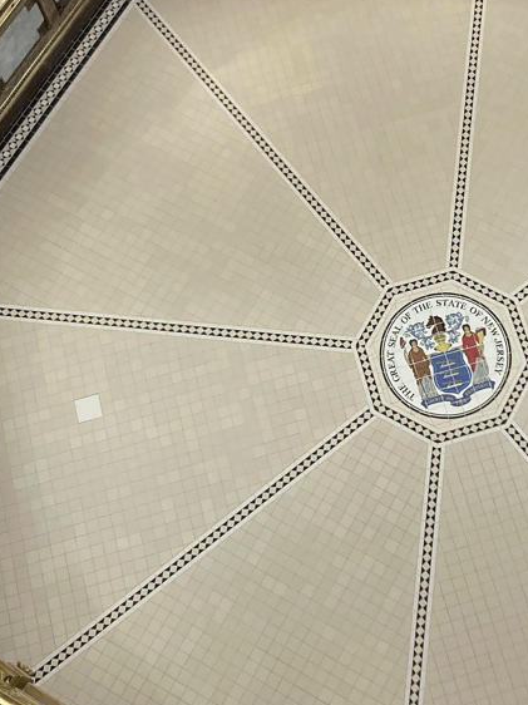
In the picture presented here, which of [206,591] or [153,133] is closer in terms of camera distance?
[206,591]

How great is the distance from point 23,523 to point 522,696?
11.8 ft

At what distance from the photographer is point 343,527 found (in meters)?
9.05

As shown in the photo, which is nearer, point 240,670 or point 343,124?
point 240,670

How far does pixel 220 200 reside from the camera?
10233 millimetres

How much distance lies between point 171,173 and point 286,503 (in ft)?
9.59

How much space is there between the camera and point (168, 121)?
10609mm

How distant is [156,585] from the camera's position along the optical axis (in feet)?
29.6

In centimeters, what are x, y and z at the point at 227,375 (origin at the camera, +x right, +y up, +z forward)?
(-26, -17, 960)

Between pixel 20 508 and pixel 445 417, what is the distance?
3.07 metres

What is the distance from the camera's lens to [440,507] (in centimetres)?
903

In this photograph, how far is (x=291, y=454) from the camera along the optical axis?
30.6ft

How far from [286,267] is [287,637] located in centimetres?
279

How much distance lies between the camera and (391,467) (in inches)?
362

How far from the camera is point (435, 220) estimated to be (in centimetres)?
996

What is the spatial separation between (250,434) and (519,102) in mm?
3556

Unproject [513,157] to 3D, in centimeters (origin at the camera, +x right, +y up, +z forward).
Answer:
(200, 156, 1011)

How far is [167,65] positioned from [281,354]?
2890 millimetres

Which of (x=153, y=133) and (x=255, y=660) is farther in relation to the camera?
(x=153, y=133)

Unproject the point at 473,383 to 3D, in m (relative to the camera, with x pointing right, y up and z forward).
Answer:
(1.54, -0.23, 9.39)

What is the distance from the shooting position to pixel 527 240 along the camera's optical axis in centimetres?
980
